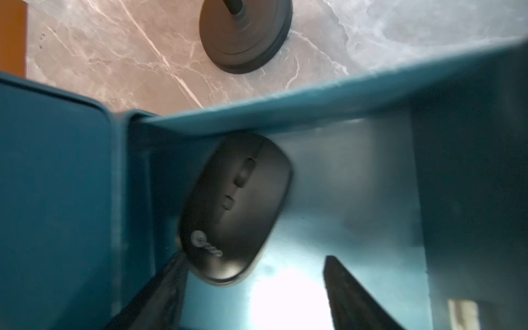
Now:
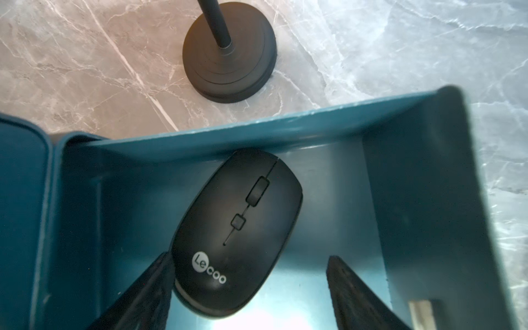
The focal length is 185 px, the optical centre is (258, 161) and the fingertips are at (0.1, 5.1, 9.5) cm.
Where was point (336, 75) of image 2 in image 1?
[360, 25]
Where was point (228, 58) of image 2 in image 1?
[241, 25]
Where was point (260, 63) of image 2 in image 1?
[274, 25]
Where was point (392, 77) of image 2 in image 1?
[433, 16]
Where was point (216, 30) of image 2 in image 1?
out of view
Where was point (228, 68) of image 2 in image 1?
[241, 36]
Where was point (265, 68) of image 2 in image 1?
[279, 29]
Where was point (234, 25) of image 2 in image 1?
out of view
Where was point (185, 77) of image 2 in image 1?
[203, 53]
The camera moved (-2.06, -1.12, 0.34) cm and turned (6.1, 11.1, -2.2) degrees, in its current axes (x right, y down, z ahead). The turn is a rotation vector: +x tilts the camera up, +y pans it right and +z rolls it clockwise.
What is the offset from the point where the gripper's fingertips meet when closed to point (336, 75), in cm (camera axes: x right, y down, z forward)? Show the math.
Same point in image 1: (360, 25)
Lens distortion: small
Without the rotation = (360, 25) rotated by (-6.1, -11.1, 2.2) degrees = (316, 65)
Shift in x = 316 - 336 = -20 px
Pixels from centre = 316 - 258 = 58 px
Depth = (focal length · move right - pixels from centre · move ahead) / shift = (185 · (-2.06) - 58 · 0.34) / (-20) = (-381.1 - 19.72) / (-20) = -400.82 / (-20) = 20.0 cm
Right of the camera ≈ 8.5 cm
Down from the camera ≈ -8.7 cm
From the fingertips = (right, down, depth) - fingertips = (8.5, -8.7, 20.0) - (0.1, 5.1, 9.5) = (8.4, -13.8, 10.5) cm
Between the fingers? no
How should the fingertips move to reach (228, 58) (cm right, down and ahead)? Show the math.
Same point in image 1: (241, 25)
Lens distortion: small
Without the rotation = (241, 25) rotated by (-6.1, -11.1, 2.2) degrees = (211, 48)
Shift in x = 211 - 228 = -17 px
Pixels from centre = 211 - 258 = -47 px
Depth = (focal length · move right - pixels from centre · move ahead) / shift = (185 · (-2.06) - (-47) · 0.34) / (-17) = (-381.1 - (-15.98)) / (-17) = -365.12 / (-17) = 21.5 cm
Right of the camera ≈ -3.4 cm
Down from the camera ≈ -11.1 cm
From the fingertips = (right, down, depth) - fingertips = (-3.4, -11.1, 21.5) - (0.1, 5.1, 9.5) = (-3.5, -16.2, 12.0) cm
Between the fingers? no
